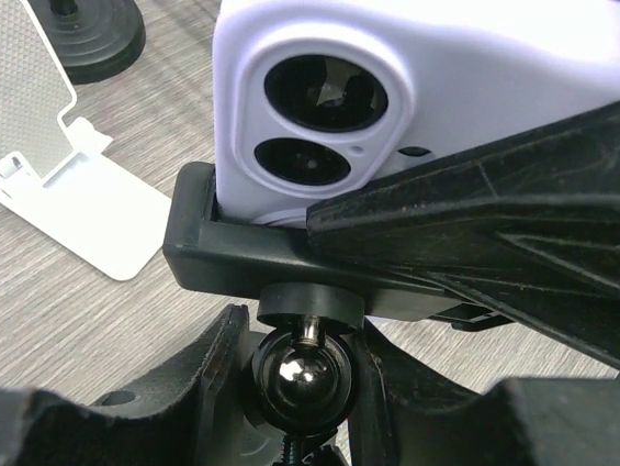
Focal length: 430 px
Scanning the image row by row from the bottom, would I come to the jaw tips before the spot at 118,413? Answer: No.
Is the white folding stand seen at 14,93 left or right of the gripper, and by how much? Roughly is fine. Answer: In the left-right direction, the white folding stand seen at 14,93 is displaced from the claw by 14 centimeters to the left.
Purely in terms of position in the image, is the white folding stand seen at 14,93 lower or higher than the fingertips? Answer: The white folding stand seen at 14,93 is higher in the image.
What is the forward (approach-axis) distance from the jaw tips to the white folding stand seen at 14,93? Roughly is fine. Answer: The approach depth from the fingertips to the white folding stand seen at 14,93 is about 13 centimeters.
